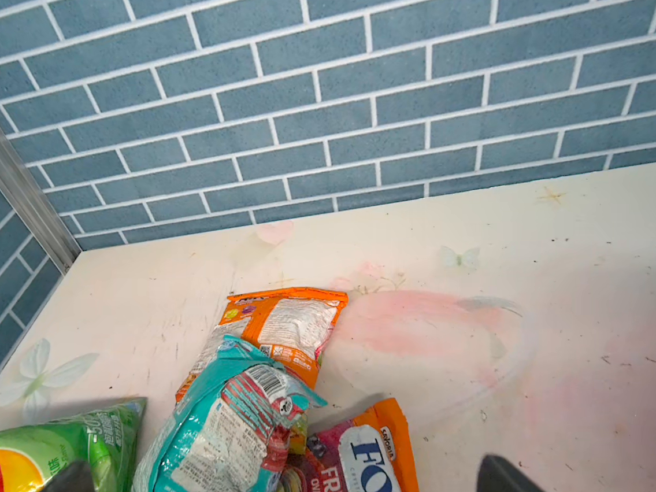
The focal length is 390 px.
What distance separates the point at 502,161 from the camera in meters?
0.529

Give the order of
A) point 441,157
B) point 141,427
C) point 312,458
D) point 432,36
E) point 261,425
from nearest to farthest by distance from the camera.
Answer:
1. point 261,425
2. point 312,458
3. point 141,427
4. point 432,36
5. point 441,157

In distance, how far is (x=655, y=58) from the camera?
45.9 centimetres

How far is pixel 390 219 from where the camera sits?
50.3 centimetres

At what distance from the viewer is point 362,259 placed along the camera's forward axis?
45.8 centimetres

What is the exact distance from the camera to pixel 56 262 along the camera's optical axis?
1.900 feet

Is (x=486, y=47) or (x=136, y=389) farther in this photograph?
(x=486, y=47)

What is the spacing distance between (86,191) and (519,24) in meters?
0.583

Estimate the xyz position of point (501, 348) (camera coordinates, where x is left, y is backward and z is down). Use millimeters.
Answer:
(-145, -351, 83)

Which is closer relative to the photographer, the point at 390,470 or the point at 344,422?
the point at 390,470

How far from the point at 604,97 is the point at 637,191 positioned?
10.5 centimetres

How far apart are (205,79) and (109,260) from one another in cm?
28.4

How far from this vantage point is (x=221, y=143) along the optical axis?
1.651 feet

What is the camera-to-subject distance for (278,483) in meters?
0.258

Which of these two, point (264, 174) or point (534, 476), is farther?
point (264, 174)

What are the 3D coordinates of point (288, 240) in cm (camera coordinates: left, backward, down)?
(5.5, -50.5, -0.5)

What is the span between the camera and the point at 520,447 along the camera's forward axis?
29.1 cm

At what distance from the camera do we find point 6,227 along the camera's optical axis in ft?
1.633

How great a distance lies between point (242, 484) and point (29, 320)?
481 mm

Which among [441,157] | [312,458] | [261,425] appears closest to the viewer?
[261,425]

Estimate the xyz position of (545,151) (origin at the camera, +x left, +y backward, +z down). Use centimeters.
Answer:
(-26.6, -52.2, -10.9)

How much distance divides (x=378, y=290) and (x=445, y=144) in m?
0.210

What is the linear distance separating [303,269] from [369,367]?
148 mm
